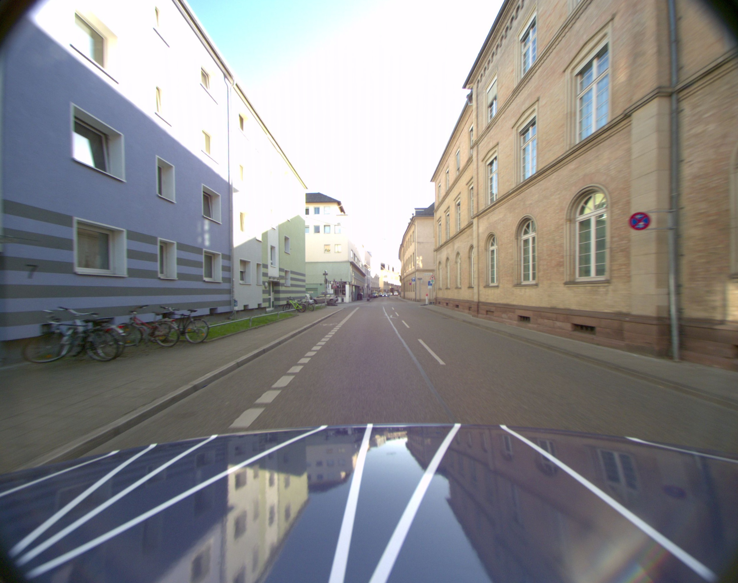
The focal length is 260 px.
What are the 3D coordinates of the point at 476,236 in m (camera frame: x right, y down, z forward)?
(6.14, -3.37, 14.99)

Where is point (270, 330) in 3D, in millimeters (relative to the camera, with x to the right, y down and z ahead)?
(-4234, 1546, 10980)

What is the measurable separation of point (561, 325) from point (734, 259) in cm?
411

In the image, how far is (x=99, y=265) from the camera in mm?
7409

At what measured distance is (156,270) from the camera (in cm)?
859

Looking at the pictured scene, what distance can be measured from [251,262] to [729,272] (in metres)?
17.1

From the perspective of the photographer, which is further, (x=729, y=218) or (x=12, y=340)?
(x=12, y=340)

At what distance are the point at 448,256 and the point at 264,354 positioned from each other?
19.2 metres

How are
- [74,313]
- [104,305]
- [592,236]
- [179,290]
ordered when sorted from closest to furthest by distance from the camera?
[74,313] → [104,305] → [592,236] → [179,290]

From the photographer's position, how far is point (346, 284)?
41.7 meters

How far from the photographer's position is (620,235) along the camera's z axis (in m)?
6.63

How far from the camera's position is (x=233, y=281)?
1300cm

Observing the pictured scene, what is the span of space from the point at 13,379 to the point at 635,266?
1330cm

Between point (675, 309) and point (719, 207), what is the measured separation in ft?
6.74

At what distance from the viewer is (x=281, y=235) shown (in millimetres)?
19775

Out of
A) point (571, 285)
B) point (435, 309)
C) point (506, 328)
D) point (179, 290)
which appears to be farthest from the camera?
point (435, 309)

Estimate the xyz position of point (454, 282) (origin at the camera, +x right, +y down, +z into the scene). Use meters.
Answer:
(6.79, -0.92, 20.87)

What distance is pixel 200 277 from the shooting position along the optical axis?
35.3 feet

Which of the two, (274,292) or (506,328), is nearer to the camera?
(506,328)

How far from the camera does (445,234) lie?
2393cm

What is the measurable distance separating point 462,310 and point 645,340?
12.7 m

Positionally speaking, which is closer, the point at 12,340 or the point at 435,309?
the point at 12,340

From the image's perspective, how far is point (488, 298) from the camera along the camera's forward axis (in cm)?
1383
